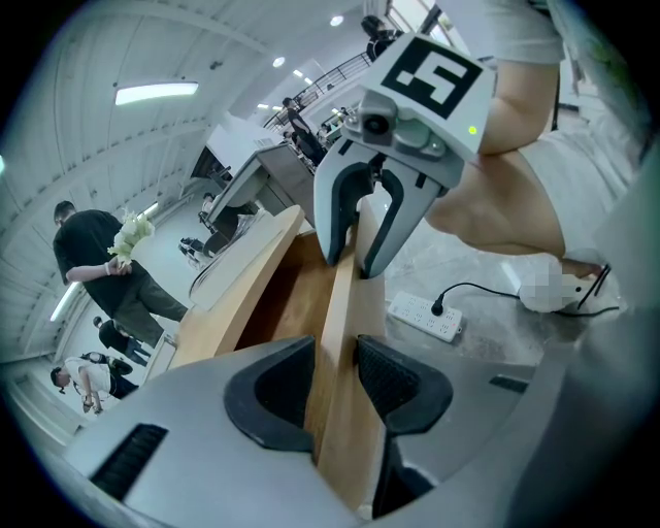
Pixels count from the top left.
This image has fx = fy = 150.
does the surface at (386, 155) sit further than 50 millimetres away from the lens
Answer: yes
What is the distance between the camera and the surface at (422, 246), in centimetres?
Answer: 62.0 centimetres
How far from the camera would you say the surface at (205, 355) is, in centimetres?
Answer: 12.6 centimetres
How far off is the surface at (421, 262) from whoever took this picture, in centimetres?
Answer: 57.6 centimetres
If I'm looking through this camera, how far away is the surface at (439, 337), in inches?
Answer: 14.1 inches
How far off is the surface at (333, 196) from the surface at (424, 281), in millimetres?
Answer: 525 millimetres
